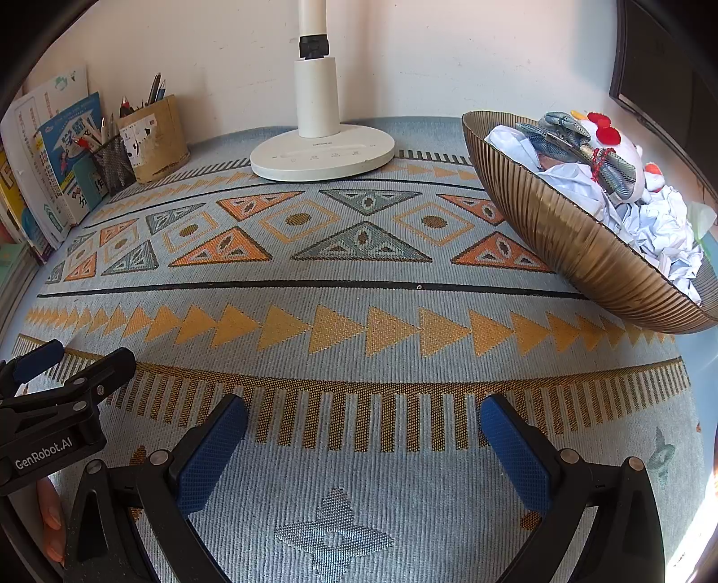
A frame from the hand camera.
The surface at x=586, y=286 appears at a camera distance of 11 cm.
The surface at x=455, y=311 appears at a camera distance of 14 cm.
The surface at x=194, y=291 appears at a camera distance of 15 cm.
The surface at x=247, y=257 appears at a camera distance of 17 cm.
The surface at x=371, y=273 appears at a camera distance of 16 cm.
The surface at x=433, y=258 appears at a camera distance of 17 cm.
